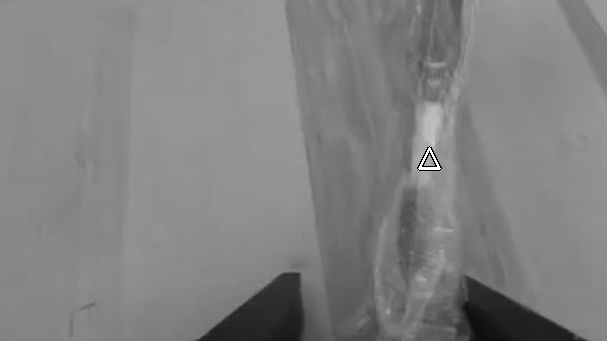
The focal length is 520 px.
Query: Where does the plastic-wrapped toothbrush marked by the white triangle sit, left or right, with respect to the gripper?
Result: right
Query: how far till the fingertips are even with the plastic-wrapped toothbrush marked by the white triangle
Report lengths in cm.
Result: 3.1 cm
